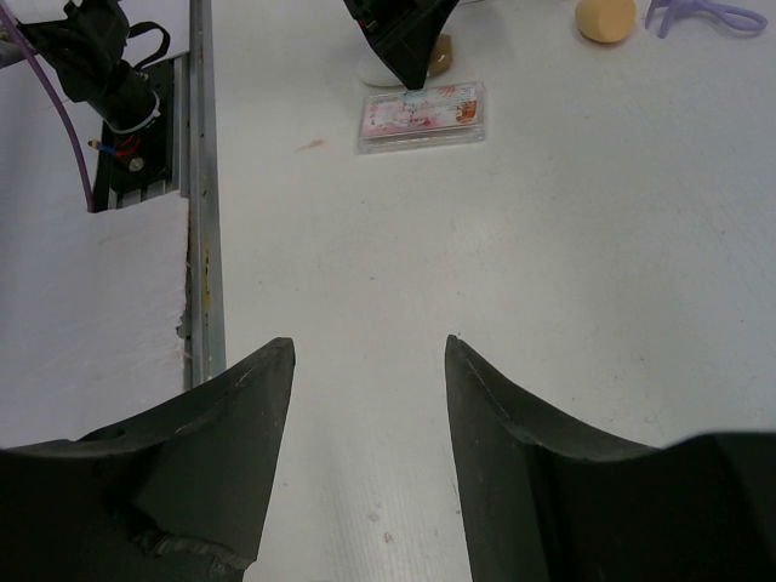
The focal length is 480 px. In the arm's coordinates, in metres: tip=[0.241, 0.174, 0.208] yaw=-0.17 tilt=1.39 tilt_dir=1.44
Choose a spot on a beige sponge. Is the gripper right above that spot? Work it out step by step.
Beige sponge: at (604, 21)
Going straight down, the gripper lands at: (441, 457)
Gap right in the picture ~ 0.166 m
Gap up in the picture ~ 0.354 m
Picture right, in the arm's axes = (cos(yaw), sin(yaw)) = (cos(-0.17), sin(-0.17)) = (0.986, -0.169)
Picture up, in the arm's axes = (-sin(yaw), cos(yaw)) = (0.169, 0.986)
Move = gap right * picture right + gap up * picture up = 0.166 * (0.986, -0.169) + 0.354 * (0.169, 0.986) = (0.224, 0.321) m
Target = tip + move = (0.241, 0.174) + (0.224, 0.321) = (0.465, 0.495) m
Distance to move = sqrt(0.224**2 + 0.321**2) = 0.391 m
Lined up (within 0.02 m)? 0.391 >= 0.02, so no
